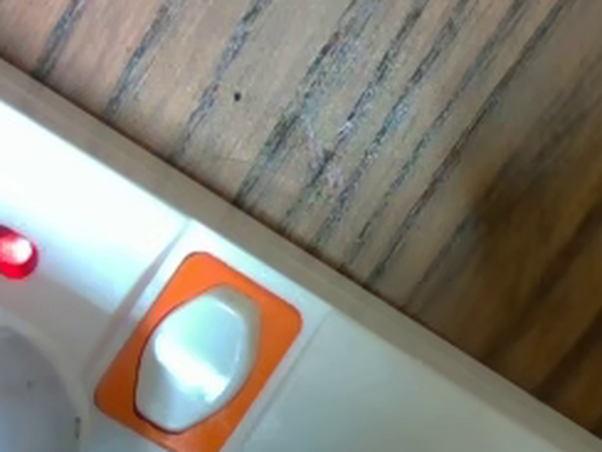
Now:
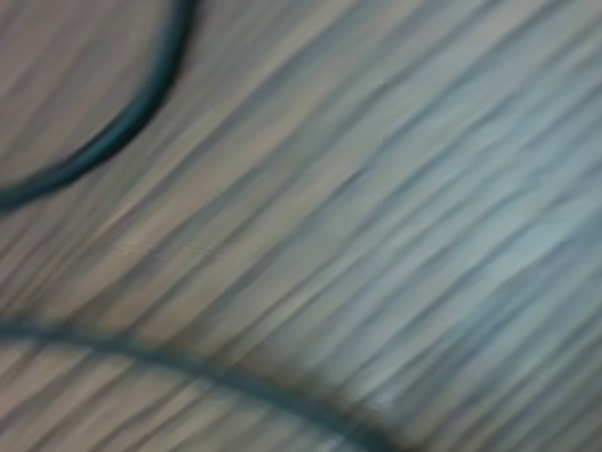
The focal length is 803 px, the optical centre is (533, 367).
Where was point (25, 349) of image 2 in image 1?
out of view
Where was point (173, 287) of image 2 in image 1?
out of view
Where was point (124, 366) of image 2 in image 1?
out of view
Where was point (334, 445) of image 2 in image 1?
out of view
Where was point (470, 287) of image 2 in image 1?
out of view
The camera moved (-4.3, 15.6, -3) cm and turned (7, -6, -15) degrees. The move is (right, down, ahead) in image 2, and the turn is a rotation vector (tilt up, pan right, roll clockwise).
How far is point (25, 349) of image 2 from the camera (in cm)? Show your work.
Match in image 1: out of view, so can't triangulate
Depth: about 18.8 cm
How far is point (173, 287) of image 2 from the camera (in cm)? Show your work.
Match in image 1: out of view, so can't triangulate
Depth: about 18.1 cm
